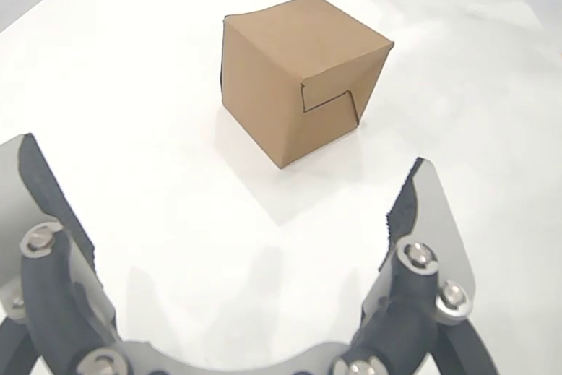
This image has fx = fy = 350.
Question: What's the camera depth reading for the carton (inches)?
Answer: 7.9 inches.

Question: check: width of the carton < 10 inches? Answer yes or no.
Answer: Yes.

